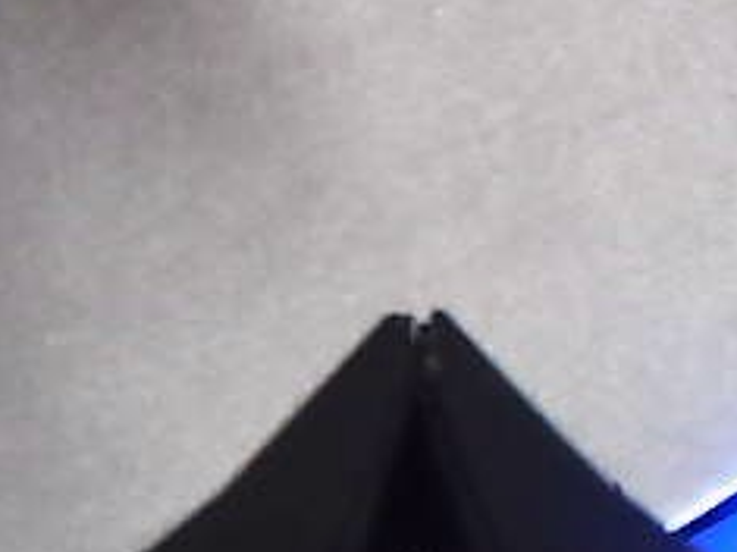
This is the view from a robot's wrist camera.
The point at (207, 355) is 0.0 cm above the floor.
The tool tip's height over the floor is 16.5 cm.
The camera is 28.9 cm above the floor.
